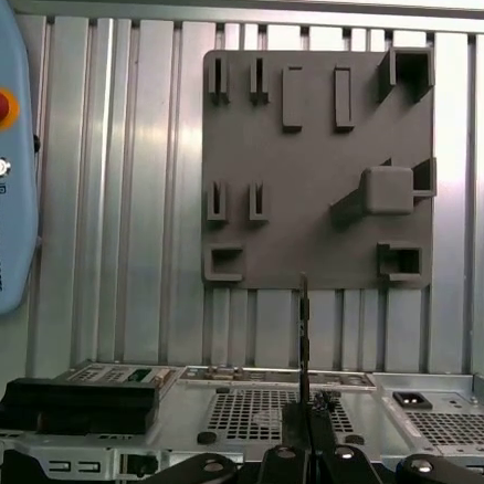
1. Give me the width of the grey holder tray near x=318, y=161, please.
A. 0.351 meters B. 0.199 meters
B
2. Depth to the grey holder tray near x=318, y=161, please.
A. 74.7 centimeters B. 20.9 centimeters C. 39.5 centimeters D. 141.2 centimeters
C
